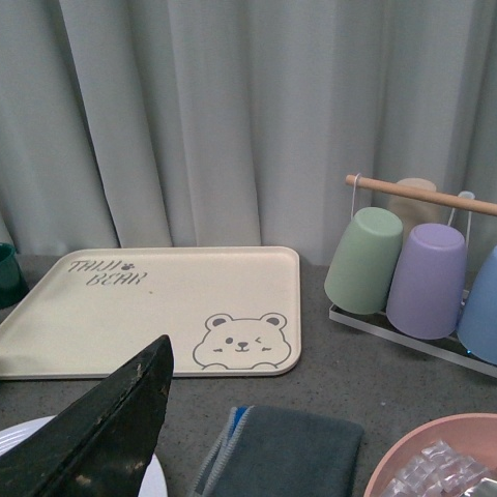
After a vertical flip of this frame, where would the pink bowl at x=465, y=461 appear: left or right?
Right.
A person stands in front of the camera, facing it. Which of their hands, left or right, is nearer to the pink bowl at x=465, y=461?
Left.
